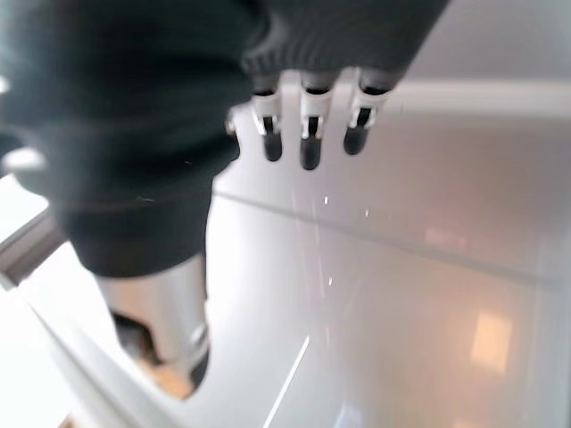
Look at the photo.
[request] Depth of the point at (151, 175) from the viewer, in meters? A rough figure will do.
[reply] 0.06
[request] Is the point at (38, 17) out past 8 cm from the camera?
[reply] No
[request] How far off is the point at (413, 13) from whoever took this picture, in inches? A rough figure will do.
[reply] 3
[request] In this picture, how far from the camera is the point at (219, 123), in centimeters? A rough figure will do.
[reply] 6
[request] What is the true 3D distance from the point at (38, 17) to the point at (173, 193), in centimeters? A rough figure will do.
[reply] 4
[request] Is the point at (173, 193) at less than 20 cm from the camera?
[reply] Yes
